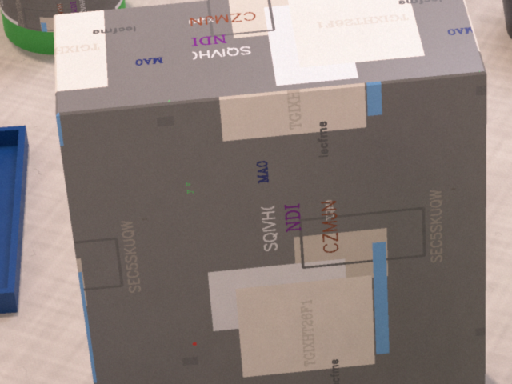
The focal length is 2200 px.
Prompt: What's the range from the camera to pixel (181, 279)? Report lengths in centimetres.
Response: ~85.8 centimeters

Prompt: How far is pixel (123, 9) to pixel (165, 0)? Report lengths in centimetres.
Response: ~37.4 centimeters

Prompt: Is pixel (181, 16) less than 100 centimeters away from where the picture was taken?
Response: Yes

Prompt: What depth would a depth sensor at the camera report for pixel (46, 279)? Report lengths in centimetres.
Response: ~104.3 centimeters

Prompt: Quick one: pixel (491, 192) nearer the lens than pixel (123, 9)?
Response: No

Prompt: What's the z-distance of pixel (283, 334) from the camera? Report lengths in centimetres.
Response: ~88.0 centimeters

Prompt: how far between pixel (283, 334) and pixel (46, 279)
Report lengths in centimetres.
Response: ~19.8 centimeters

